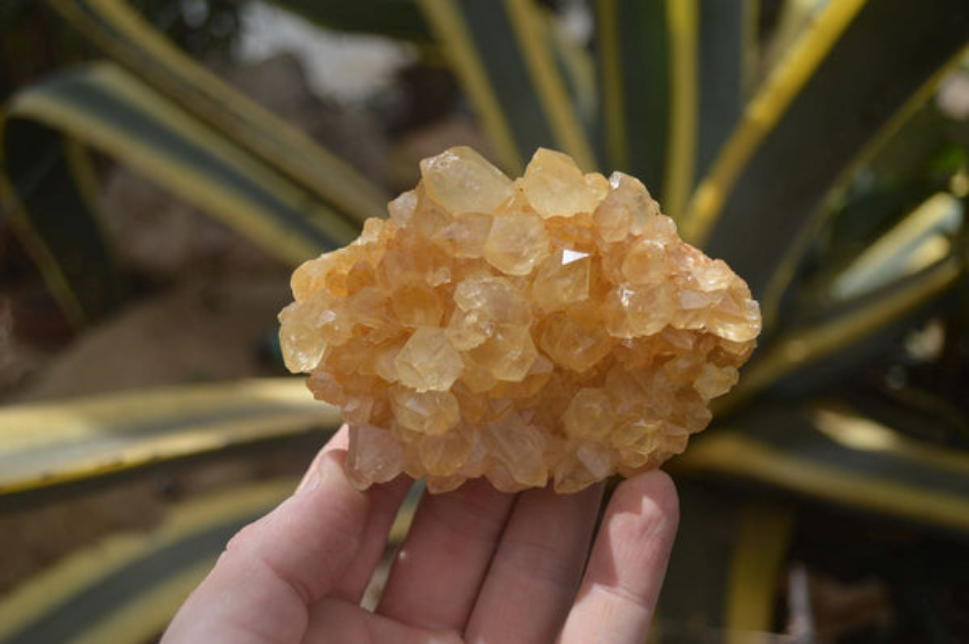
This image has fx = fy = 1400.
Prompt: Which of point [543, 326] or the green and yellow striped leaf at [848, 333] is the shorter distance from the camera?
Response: Point [543, 326] is the nearer one.

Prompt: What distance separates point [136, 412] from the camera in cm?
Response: I'd say 85.3 cm.

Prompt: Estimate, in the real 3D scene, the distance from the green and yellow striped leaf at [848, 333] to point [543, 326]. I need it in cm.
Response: Around 33.2 cm, point to point.

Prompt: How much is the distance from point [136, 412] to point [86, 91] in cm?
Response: About 33.3 cm, straight-line.

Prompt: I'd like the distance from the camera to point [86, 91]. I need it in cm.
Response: 107.3 cm, roughly.

